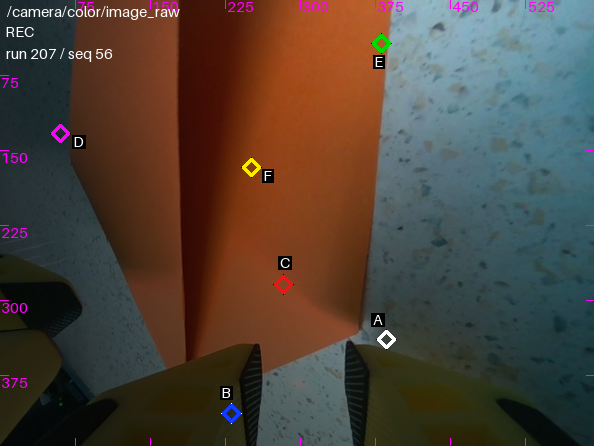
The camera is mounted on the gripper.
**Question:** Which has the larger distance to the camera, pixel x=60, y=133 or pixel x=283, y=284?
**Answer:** pixel x=60, y=133

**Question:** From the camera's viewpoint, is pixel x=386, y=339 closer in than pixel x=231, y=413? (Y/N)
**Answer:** N.

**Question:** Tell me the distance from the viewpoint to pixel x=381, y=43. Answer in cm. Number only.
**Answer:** 7.6

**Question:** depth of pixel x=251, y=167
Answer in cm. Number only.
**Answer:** 10.9

